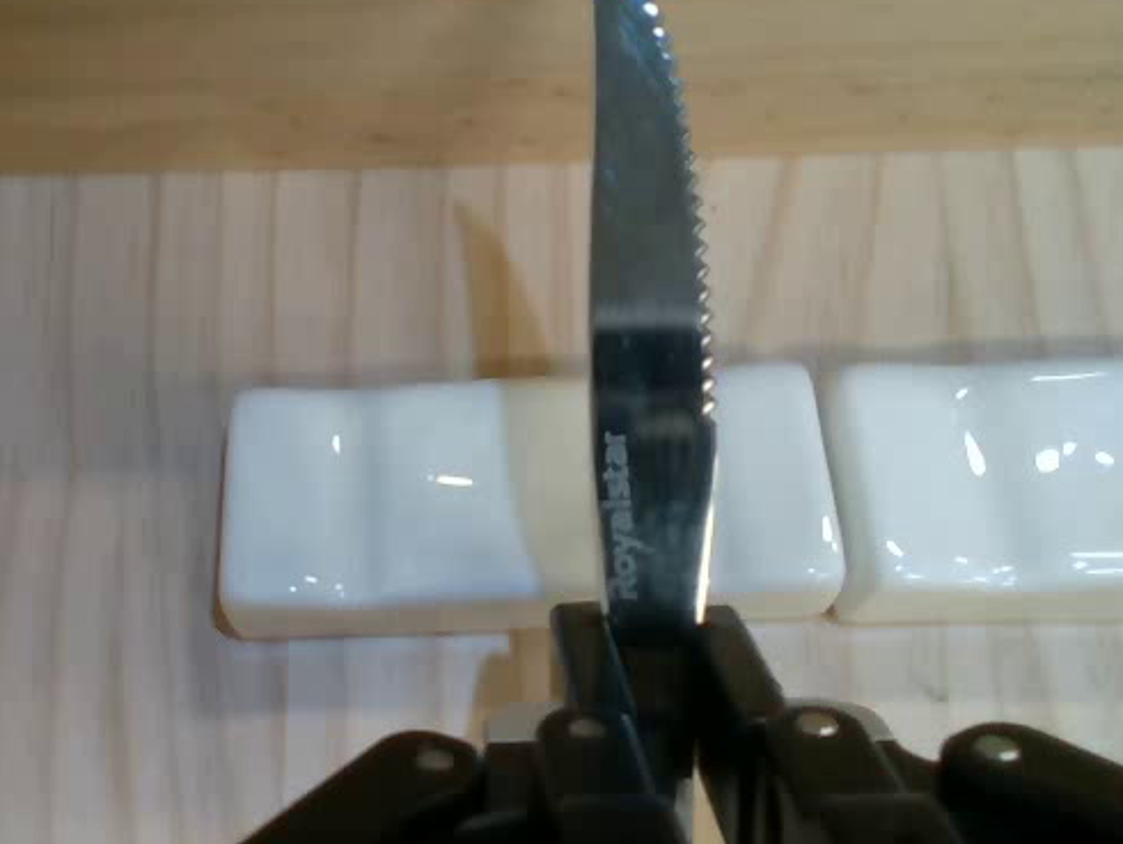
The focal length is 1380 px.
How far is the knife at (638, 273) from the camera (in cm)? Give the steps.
Real size ≈ 1.4 cm
Edge pixels: (590, 275), (705, 272)
Size in the image = √((705 - 590)² + (275 - 272)²) = 115 px
Distance from the camera = focal length × real size / size in the image = 1380 × 1.4 / 115 = 16.8 cm
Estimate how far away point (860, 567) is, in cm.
23.2
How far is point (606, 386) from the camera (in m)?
0.170
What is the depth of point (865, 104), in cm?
25.7
